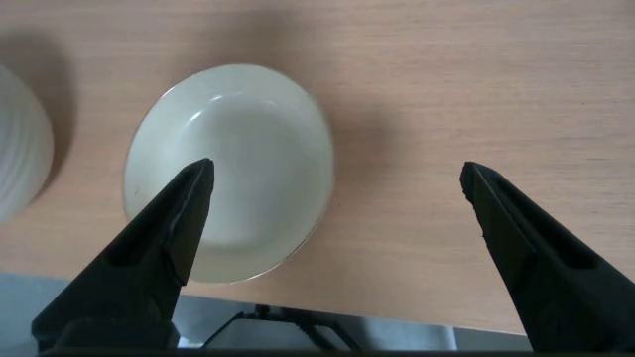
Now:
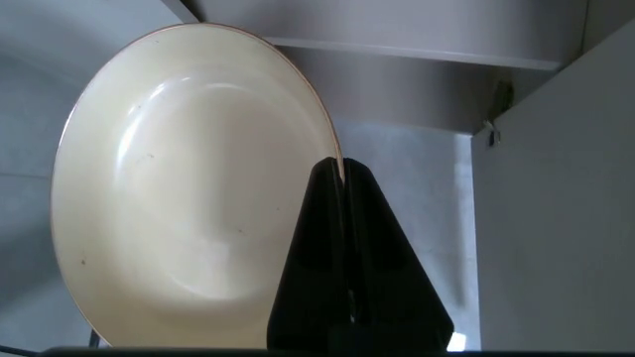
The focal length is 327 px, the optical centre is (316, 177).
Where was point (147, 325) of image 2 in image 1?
out of view
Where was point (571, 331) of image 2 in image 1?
out of view
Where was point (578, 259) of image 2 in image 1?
out of view
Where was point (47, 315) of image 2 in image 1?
out of view
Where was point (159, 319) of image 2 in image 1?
out of view
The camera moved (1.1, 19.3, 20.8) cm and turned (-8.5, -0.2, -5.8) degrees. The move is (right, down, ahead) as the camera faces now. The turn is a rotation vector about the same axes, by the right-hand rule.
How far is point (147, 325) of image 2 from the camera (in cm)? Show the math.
In image 1: out of view, so can't triangulate
Depth by eye: about 15.1 cm
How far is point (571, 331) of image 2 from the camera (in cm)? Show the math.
In image 1: out of view, so can't triangulate
Depth by eye: about 29.2 cm
